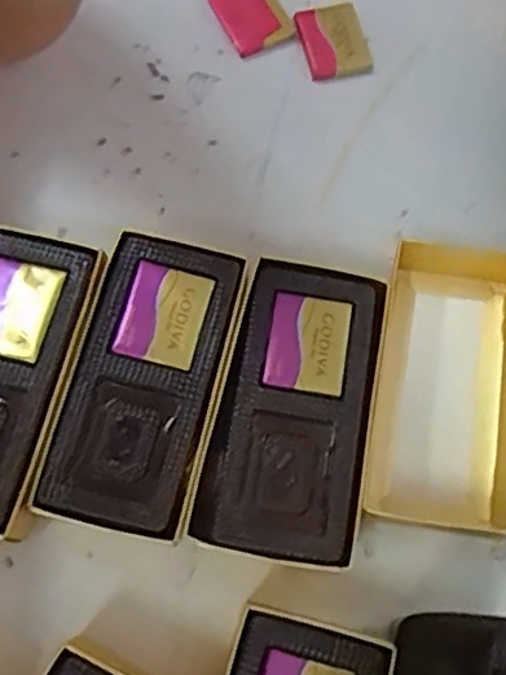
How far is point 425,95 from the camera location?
14.91 inches

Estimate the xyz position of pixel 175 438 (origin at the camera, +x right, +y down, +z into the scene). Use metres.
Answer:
(-0.029, 0.038, 0.291)

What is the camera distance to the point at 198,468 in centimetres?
28.8

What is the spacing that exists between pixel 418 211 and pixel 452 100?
2.80 inches

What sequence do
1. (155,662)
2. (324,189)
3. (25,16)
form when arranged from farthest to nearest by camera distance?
(324,189)
(155,662)
(25,16)

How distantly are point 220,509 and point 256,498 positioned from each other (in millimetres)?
14

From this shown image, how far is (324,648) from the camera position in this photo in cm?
27.2

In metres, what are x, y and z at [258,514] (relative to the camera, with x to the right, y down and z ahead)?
(0.002, 0.065, 0.284)

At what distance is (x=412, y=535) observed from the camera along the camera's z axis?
12.24 inches

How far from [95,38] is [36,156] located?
7.0cm

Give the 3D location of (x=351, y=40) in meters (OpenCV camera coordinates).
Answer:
(0.050, -0.152, 0.375)

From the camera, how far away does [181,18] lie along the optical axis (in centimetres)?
38.3

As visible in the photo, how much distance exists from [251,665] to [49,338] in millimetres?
141

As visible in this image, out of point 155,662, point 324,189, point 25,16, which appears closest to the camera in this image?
point 25,16

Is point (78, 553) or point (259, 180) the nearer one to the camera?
point (78, 553)

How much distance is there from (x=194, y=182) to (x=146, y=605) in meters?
0.18

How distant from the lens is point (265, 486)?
0.29 meters

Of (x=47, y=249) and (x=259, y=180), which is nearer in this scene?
(x=47, y=249)

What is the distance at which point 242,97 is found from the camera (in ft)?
1.21

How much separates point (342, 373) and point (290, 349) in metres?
0.02

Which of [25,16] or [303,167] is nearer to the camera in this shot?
[25,16]

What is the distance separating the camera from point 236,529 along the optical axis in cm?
28.1

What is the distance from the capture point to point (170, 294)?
1.001 feet
